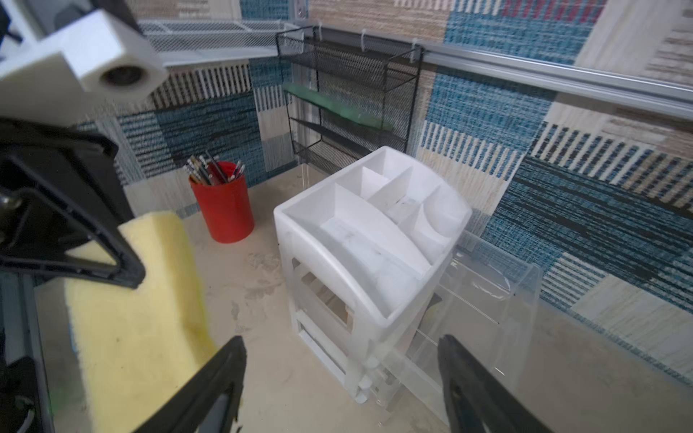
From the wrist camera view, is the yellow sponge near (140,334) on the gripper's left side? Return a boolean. True
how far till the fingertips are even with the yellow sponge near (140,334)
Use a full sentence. Ignoring sideways offset, the yellow sponge near (140,334) is ahead of the fingertips along the gripper's pointing direction by 3.4 centimeters.
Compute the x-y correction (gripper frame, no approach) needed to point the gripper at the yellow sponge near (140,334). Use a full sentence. The in-plane displacement from the gripper axis to the yellow sponge near (140,334) amounts to 11.8 centimeters to the left and 3.4 centimeters down.
